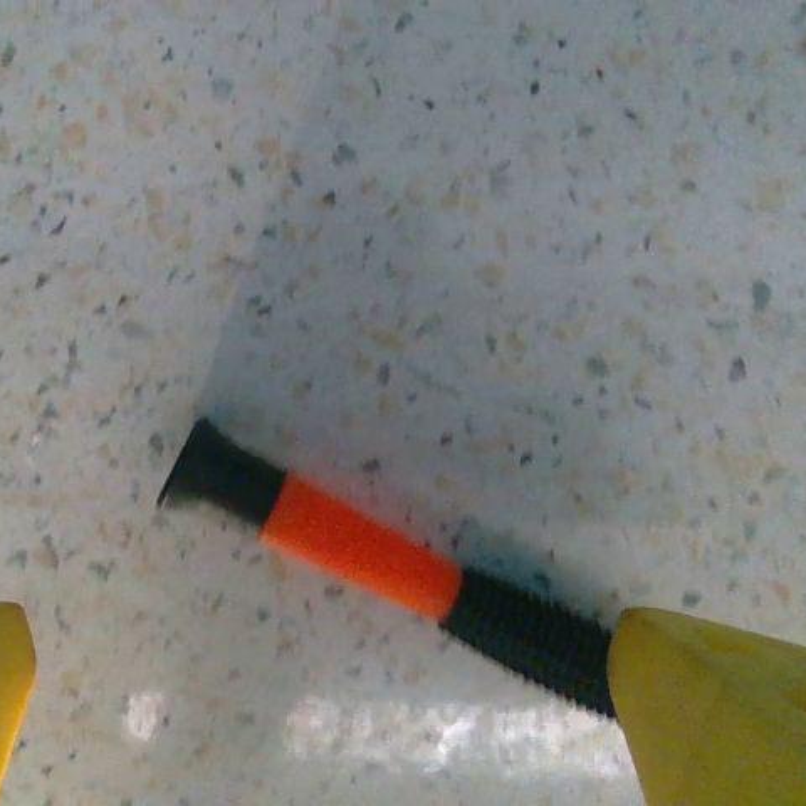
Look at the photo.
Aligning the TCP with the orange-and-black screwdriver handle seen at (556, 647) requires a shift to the right.
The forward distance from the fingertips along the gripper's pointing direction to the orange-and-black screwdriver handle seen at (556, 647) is 0.009 m.
